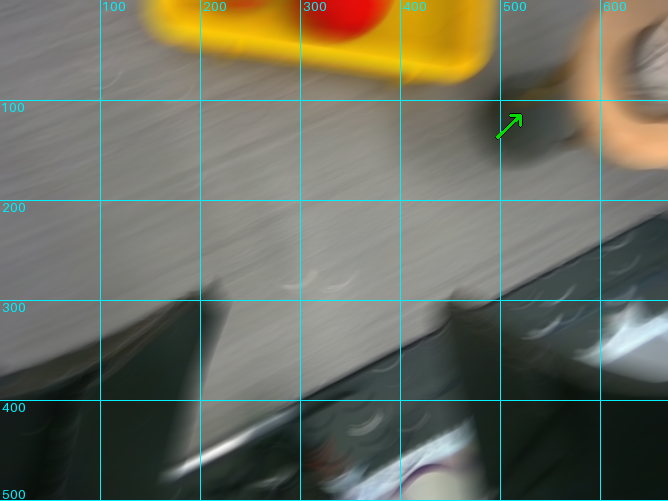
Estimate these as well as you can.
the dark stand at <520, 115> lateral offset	187 millimeters to the right
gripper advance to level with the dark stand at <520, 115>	274 millimeters
